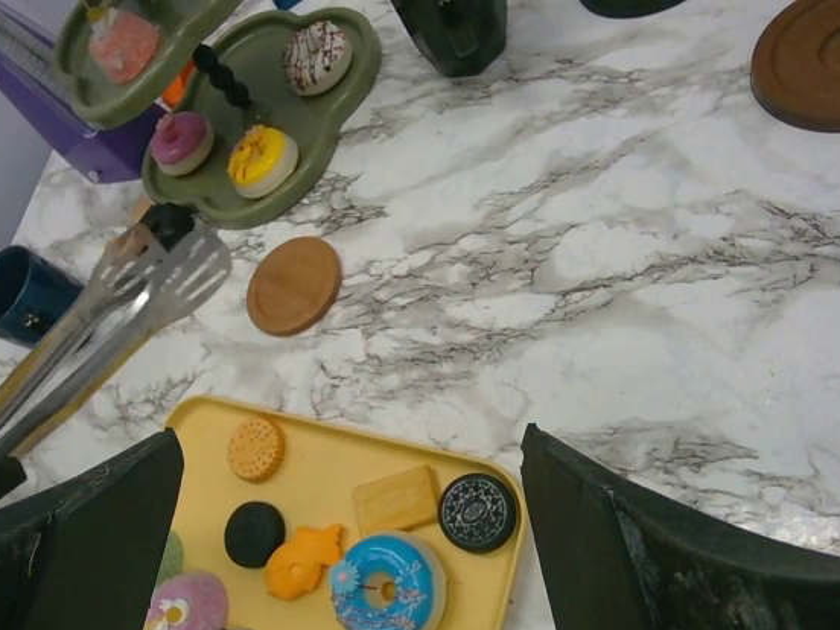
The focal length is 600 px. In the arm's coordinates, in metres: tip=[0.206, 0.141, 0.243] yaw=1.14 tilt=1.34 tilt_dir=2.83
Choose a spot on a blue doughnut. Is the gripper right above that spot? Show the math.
Blue doughnut: at (394, 620)
Spot straight below the gripper: (548, 560)
Gap right in the picture: about -0.081 m
Gap up in the picture: about -0.030 m
Picture right, in the arm's axes = (cos(yaw), sin(yaw)) = (cos(1.14), sin(1.14)) = (0.418, 0.909)
Picture up, in the arm's axes = (-sin(yaw), cos(yaw)) = (-0.909, 0.418)
Move = gap right * picture right + gap up * picture up = -0.081 * (0.418, 0.909) + (-0.030) * (-0.909, 0.418) = (-0.007, -0.086) m
Target = tip + move = (0.206, 0.141) + (-0.007, -0.086) = (0.199, 0.055) m
Distance to move = sqrt((-0.007)^2 + (-0.086)^2) = 0.086 m
Lined up (within 0.02 m)? 0.086 >= 0.02, so no
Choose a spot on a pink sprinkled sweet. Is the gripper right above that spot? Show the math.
Pink sprinkled sweet: at (189, 604)
Spot straight below the gripper: (548, 560)
Gap right in the picture: about -0.233 m
Gap up in the picture: about -0.017 m
Picture right, in the arm's axes = (cos(yaw), sin(yaw)) = (cos(1.14), sin(1.14)) = (0.418, 0.909)
Picture up, in the arm's axes = (-sin(yaw), cos(yaw)) = (-0.909, 0.418)
Move = gap right * picture right + gap up * picture up = -0.233 * (0.418, 0.909) + (-0.017) * (-0.909, 0.418) = (-0.082, -0.219) m
Target = tip + move = (0.206, 0.141) + (-0.082, -0.219) = (0.124, -0.078) m
Distance to move = sqrt((-0.082)^2 + (-0.219)^2) = 0.234 m
Lined up (within 0.02 m)? 0.234 >= 0.02, so no
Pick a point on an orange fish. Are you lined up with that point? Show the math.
Orange fish: at (294, 569)
Spot straight below the gripper: (548, 560)
Gap right in the picture: about -0.159 m
Gap up in the picture: about 0.003 m
Picture right, in the arm's axes = (cos(yaw), sin(yaw)) = (cos(1.14), sin(1.14)) = (0.418, 0.909)
Picture up, in the arm's axes = (-sin(yaw), cos(yaw)) = (-0.909, 0.418)
Move = gap right * picture right + gap up * picture up = -0.159 * (0.418, 0.909) + 0.003 * (-0.909, 0.418) = (-0.069, -0.143) m
Target = tip + move = (0.206, 0.141) + (-0.069, -0.143) = (0.137, -0.002) m
Distance to move = sqrt((-0.069)^2 + (-0.143)^2) = 0.159 m
Lined up (within 0.02 m)? 0.159 >= 0.02, so no
